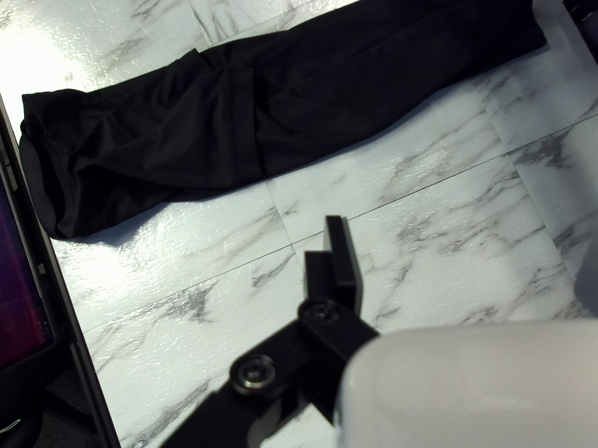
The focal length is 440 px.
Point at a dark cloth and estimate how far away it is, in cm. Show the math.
Pixel: (261, 103)
Endpoints: (25, 173), (539, 27)
Size in the image = √((539 − 25)² + (173 − 27)²) = 534 px
Physical size ≈ 70.6 cm
Distance from the camera = focal length × physical size ÷ size in the image = 440 × 70.6 ÷ 534 = 58.2 cm
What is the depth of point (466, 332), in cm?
7.9
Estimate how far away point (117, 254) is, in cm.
59.6
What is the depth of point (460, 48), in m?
0.567
